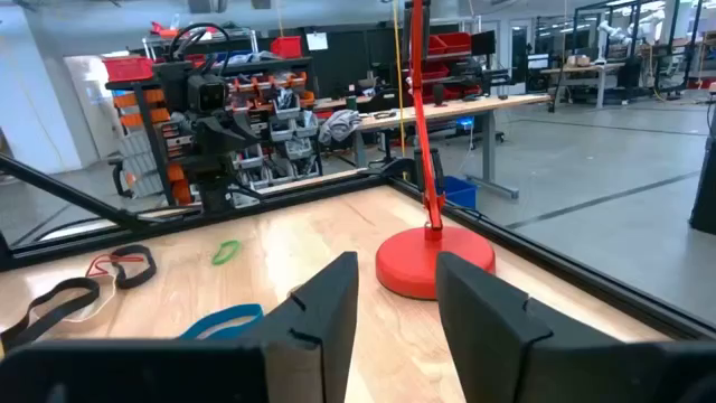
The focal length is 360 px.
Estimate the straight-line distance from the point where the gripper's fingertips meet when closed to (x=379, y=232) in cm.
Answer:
46.8

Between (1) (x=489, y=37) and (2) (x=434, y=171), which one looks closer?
(2) (x=434, y=171)

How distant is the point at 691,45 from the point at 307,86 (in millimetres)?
5429

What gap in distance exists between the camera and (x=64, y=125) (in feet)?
15.75

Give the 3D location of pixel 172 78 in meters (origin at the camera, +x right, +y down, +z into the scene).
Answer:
(-0.293, -0.195, 0.563)

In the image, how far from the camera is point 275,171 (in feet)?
7.73

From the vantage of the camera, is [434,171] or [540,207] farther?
[540,207]

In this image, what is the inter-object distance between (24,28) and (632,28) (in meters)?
7.82

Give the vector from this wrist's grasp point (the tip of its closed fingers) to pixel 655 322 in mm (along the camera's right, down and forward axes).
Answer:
(250, 87, 206)

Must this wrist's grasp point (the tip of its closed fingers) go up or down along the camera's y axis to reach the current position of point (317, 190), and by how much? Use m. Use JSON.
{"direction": "up", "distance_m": 0.045}

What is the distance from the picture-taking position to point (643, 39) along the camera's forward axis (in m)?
4.94

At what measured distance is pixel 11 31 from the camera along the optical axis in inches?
172.73

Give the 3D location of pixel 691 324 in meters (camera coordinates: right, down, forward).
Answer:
(0.278, 0.101, 0.300)

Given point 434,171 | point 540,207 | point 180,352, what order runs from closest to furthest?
point 180,352 → point 434,171 → point 540,207

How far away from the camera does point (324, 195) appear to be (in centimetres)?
76.9

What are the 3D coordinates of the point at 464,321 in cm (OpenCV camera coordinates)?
(2.4, 2.7, 8.3)

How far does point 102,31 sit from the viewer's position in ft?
15.71

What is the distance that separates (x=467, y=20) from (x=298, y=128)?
3712mm

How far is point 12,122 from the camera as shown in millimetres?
4607

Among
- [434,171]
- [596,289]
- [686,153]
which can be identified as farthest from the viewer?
[686,153]

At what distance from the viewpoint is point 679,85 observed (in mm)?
4949

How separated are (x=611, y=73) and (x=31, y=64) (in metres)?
7.91

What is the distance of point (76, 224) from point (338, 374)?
903 millimetres

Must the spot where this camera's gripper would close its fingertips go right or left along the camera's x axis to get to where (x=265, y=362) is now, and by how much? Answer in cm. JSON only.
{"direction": "left", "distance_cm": 2.0}

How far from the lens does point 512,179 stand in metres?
3.25

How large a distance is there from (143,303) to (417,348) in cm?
35.0

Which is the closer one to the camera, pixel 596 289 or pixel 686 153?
pixel 596 289
